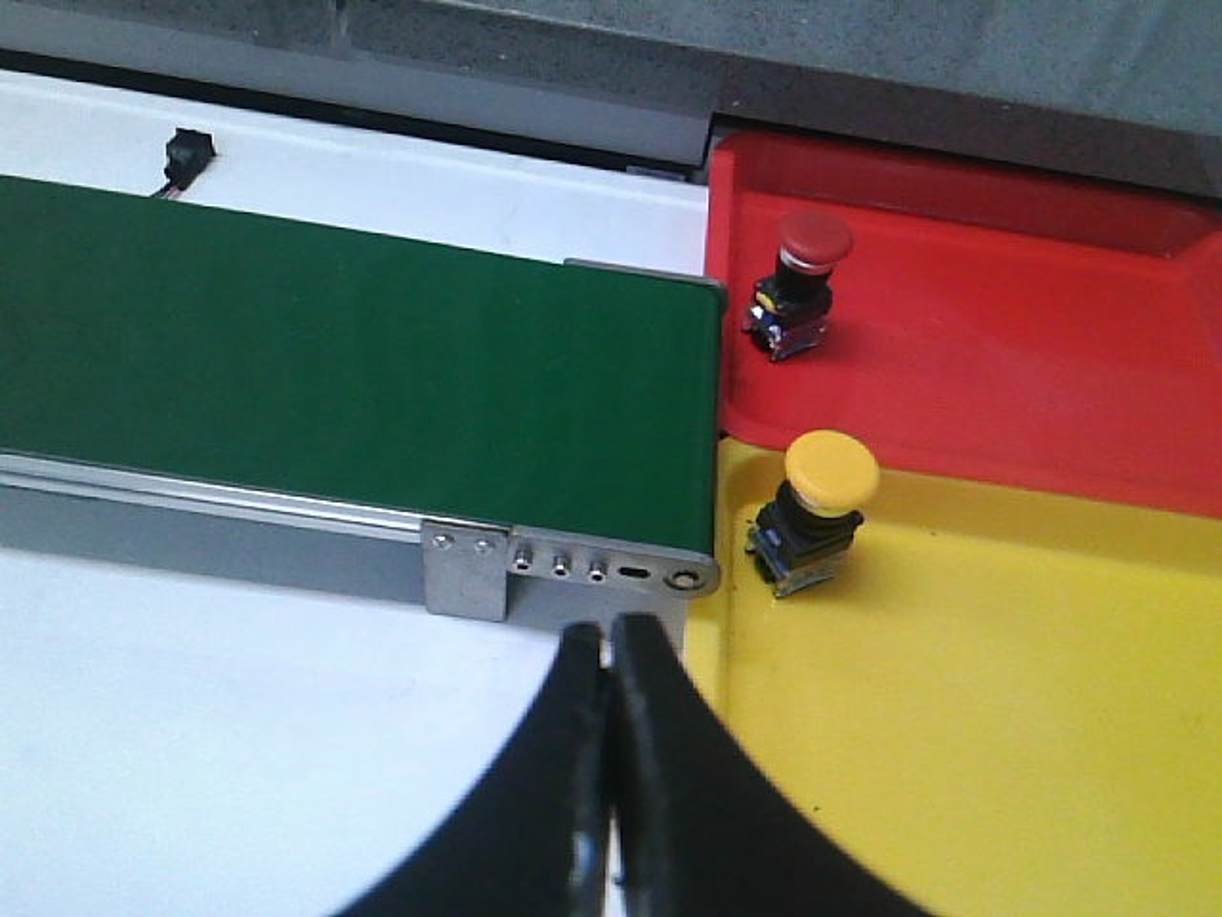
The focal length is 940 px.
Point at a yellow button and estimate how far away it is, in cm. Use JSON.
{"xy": [829, 467], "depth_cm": 37.3}
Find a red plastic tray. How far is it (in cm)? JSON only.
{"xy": [1024, 335], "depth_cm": 54.6}
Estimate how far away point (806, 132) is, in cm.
57.5
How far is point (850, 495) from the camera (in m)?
0.365
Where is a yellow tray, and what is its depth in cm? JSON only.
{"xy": [986, 707], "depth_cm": 39.5}
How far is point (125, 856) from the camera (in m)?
0.330
